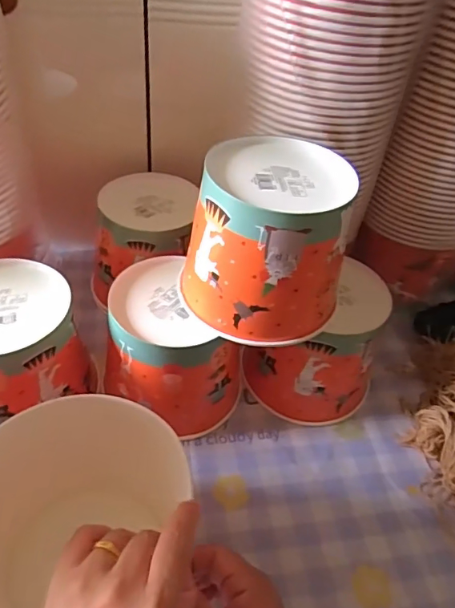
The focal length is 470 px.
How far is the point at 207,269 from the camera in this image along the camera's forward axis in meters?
0.418

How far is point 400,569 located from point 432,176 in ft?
1.313

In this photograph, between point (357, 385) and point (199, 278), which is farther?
point (357, 385)

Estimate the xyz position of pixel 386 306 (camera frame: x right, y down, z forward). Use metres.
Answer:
(0.167, 0.003, 0.498)

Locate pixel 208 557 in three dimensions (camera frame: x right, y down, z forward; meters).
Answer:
(-0.013, 0.177, 0.332)

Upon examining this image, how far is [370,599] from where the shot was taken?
16.46 inches

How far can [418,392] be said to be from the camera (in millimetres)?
595

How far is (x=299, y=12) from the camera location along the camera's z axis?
398mm

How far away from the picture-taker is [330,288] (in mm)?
435

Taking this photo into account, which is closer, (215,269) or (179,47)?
(215,269)

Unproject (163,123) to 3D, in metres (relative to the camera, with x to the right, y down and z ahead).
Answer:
(-0.086, -0.240, 0.630)

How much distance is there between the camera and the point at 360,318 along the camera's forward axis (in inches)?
19.12

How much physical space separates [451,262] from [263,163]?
1.020ft

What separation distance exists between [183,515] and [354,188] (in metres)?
0.283

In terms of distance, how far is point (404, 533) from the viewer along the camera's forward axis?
462 millimetres

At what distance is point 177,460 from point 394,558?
24.6 cm

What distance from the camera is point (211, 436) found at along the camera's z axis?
1.702 feet

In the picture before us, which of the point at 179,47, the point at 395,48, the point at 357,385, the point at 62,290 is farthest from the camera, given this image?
the point at 179,47

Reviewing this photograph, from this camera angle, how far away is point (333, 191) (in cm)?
39.8

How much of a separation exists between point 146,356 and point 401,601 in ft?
1.030

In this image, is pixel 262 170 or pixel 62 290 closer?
pixel 262 170

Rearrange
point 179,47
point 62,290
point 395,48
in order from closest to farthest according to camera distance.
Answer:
point 395,48 → point 62,290 → point 179,47

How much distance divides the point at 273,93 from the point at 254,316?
210mm
